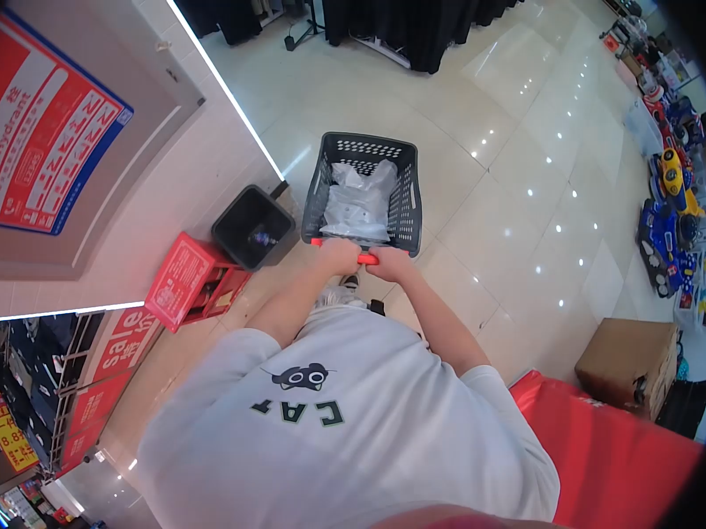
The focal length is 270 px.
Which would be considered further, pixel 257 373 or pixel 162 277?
pixel 162 277

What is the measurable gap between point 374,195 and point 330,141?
36.2 cm

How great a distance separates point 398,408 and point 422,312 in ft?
0.923

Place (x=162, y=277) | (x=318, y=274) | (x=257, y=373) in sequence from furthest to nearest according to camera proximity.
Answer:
(x=162, y=277), (x=318, y=274), (x=257, y=373)

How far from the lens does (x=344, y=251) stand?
59.7cm

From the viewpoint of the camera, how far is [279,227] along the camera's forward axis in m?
1.368

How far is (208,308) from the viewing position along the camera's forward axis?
113.8 centimetres

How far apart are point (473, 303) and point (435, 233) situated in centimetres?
49.7

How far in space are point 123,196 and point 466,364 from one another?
0.825 meters

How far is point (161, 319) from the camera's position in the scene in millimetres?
869

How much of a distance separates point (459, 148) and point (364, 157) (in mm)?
799

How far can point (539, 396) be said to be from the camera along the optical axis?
3.911 feet

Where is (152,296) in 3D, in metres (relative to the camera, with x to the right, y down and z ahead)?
(-0.798, 0.131, 0.865)

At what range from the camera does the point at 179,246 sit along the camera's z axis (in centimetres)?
88.0

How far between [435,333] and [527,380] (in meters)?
1.470

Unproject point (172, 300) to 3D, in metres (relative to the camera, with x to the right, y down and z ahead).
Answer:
(-0.701, 0.142, 0.884)

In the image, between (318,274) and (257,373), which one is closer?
(257,373)

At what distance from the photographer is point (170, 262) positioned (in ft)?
2.880

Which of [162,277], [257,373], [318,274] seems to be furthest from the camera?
[162,277]

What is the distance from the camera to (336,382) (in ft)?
0.759

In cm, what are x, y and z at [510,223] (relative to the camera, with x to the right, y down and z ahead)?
(101.6, -25.9, 151.7)

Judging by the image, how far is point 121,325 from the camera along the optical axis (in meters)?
0.834
